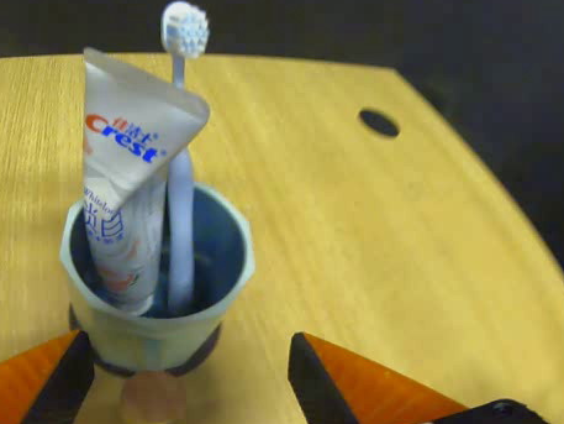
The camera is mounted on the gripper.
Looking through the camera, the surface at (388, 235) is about 364 mm away.
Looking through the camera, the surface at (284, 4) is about 390 mm away.
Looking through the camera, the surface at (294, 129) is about 419 mm away.
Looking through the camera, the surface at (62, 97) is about 354 mm away.
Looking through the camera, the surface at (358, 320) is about 297 mm away.
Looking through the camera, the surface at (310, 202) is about 361 mm away.
